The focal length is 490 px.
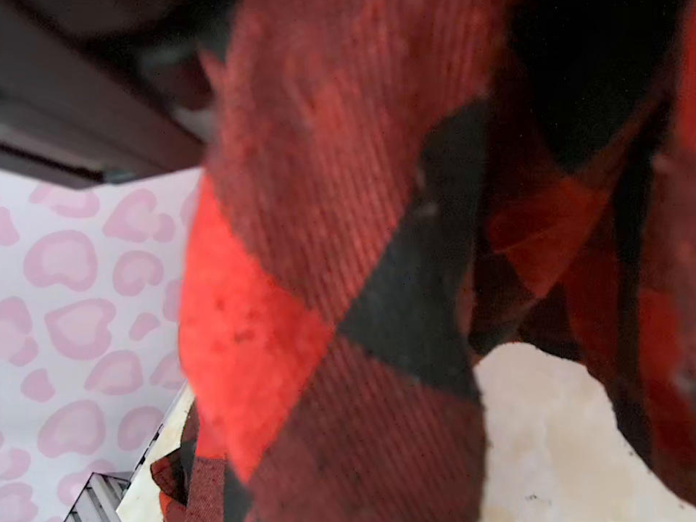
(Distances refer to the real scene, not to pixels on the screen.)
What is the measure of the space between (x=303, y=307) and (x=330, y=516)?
0.079ft

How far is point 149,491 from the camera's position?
56.2cm

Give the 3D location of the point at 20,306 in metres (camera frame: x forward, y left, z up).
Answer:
(0.575, 0.358, -0.047)

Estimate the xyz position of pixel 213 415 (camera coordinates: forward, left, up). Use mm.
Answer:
(57, 15, -16)

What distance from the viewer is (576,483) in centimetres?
29.3

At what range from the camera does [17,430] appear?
592mm

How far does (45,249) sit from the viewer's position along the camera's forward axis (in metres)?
0.579

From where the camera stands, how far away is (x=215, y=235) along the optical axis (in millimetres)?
51

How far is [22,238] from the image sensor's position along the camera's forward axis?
1.854 feet

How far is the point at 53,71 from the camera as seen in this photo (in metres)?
0.045

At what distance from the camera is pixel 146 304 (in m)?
0.656

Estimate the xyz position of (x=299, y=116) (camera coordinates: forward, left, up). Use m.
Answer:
(0.046, 0.004, 0.013)

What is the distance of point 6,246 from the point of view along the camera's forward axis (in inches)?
21.94
